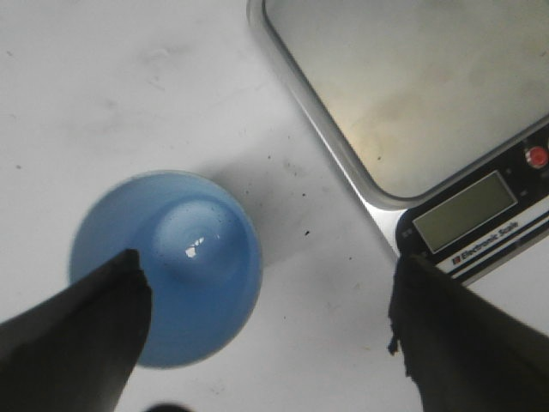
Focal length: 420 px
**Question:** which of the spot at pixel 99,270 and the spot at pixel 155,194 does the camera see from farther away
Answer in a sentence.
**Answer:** Measured from the camera, the farther of the spot at pixel 99,270 and the spot at pixel 155,194 is the spot at pixel 155,194.

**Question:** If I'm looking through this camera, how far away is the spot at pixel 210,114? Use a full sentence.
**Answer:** The camera's distance to the spot at pixel 210,114 comes out to 25.0 cm.

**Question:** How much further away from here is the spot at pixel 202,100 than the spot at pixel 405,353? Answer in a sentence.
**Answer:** Behind the spot at pixel 405,353, at a greater camera distance, sits the spot at pixel 202,100, by 14.1 cm.

